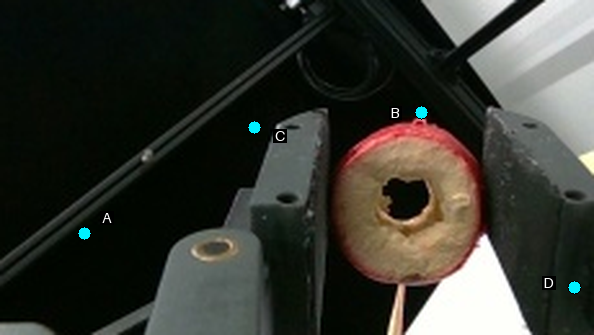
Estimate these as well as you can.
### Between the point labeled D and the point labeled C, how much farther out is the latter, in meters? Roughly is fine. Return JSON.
{"answer_m": 1.4}

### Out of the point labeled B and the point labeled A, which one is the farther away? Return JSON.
{"answer": "point labeled B"}

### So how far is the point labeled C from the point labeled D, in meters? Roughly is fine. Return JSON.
{"answer_m": 1.4}

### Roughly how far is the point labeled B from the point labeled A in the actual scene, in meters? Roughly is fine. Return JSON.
{"answer_m": 1.0}

